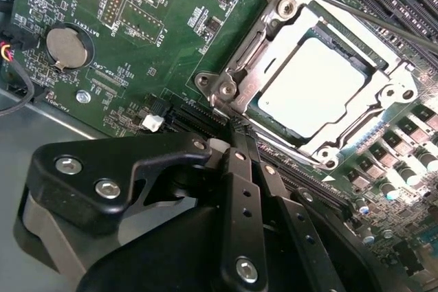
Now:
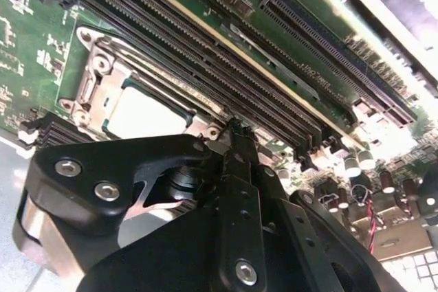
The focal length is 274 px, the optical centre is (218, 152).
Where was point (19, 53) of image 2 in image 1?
[169, 14]
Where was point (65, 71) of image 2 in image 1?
[219, 33]
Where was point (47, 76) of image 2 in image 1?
[193, 43]
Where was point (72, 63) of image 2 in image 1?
[233, 21]
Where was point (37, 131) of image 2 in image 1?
[161, 118]
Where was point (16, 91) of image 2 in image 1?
[140, 69]
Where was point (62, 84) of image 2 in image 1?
[208, 53]
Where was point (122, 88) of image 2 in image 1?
[299, 42]
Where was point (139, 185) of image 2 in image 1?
on the gripper
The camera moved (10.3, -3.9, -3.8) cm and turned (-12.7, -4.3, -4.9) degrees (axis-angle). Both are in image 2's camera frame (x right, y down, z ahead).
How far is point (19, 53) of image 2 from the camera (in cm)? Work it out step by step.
In image 1: (169, 14)
Lens distortion: small
With the camera's turn undone = (169, 14) rotated by (12.7, 4.3, 4.9) degrees = (201, -75)
Shift in x = 201 - 19 = 182 px
Pixels from centre = 201 - 218 = -17 px
Depth = (focal length · move right - pixels from centre · move ahead) / shift = (274 · 10.3 - (-17) · (-3.8)) / 182 = (2822.2 - 64.6) / 182 = 2757.6 / 182 = 15.2 cm
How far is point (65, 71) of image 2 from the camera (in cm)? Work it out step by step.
In image 1: (219, 33)
Lens distortion: small
With the camera's turn undone = (219, 33) rotated by (12.7, 4.3, 4.9) degrees = (256, -48)
Shift in x = 256 - 65 = 191 px
Pixels from centre = 256 - 218 = 38 px
Depth = (focal length · move right - pixels from centre · move ahead) / shift = (274 · 10.3 - 38 · (-3.8)) / 191 = (2822.2 - (-144.4)) / 191 = 2966.6 / 191 = 15.5 cm
